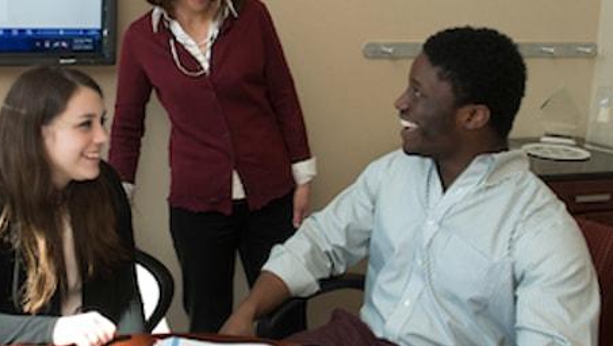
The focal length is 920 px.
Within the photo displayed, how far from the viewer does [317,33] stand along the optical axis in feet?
9.69

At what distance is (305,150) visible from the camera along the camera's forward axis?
265 cm

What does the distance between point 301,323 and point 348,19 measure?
1.03m

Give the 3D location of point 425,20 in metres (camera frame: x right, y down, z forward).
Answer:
(0.39, -0.51, 3.12)

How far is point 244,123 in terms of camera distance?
2.52 m

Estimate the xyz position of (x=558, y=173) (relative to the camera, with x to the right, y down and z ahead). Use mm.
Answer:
(735, 1, 2812)

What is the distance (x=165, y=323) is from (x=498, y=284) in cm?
144

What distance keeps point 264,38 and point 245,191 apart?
16.8 inches

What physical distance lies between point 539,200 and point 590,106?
183cm

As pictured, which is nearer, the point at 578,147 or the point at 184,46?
the point at 184,46

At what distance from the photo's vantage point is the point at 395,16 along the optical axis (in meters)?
3.07

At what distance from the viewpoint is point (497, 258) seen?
171cm

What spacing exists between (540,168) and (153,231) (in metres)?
1.20

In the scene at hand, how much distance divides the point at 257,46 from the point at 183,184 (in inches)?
17.1

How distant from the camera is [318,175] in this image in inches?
121

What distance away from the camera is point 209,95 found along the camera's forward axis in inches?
96.3

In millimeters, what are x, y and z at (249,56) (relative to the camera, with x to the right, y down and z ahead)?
(-154, -317, 2476)

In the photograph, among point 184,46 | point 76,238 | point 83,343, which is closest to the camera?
point 83,343

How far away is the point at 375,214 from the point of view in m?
1.97

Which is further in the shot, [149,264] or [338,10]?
[338,10]

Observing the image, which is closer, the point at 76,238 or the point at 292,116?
the point at 76,238

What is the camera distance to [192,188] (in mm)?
2518

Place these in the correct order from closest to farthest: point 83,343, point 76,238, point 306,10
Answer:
point 83,343, point 76,238, point 306,10
